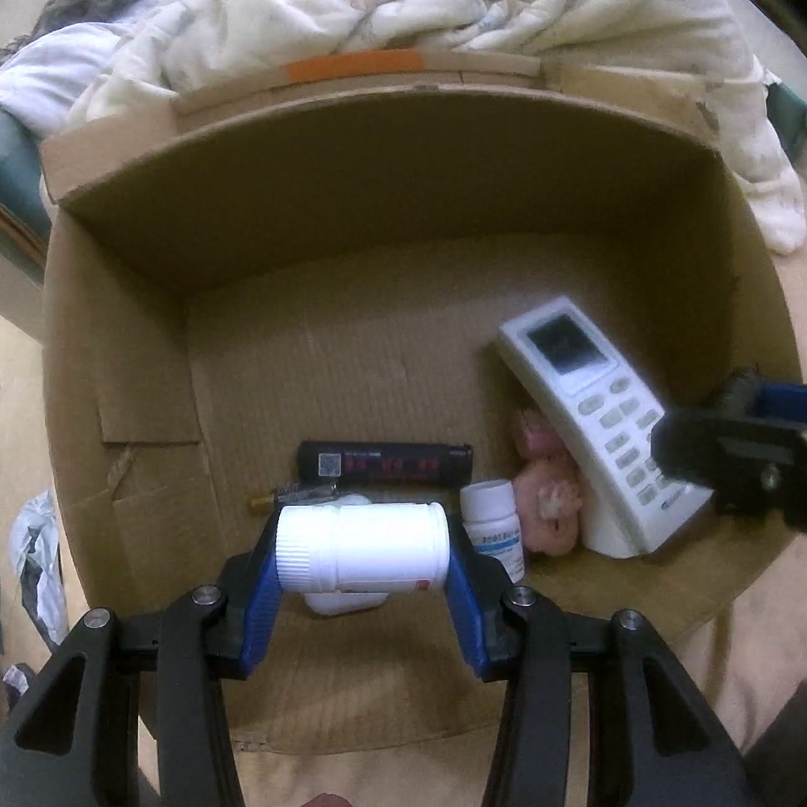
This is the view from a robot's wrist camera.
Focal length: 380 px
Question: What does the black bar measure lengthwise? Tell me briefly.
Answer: Best guess, 80 millimeters.

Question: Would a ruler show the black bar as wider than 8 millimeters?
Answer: yes

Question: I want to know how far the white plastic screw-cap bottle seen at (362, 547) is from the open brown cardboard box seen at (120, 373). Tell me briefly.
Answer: About 103 millimeters.

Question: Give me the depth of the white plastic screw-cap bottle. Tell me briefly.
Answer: Approximately 97 millimeters.

